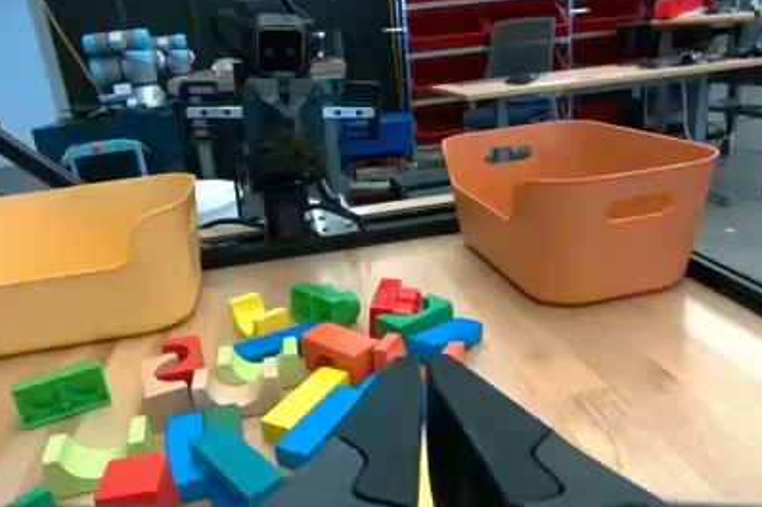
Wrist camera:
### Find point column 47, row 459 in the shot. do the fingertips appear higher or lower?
Higher.

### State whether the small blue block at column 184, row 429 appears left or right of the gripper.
left

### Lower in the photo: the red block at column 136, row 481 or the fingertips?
The red block at column 136, row 481.

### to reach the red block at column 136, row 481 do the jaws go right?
Nope.

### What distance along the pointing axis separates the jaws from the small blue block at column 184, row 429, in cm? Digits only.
24.9

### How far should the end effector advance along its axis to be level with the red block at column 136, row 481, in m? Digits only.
0.144

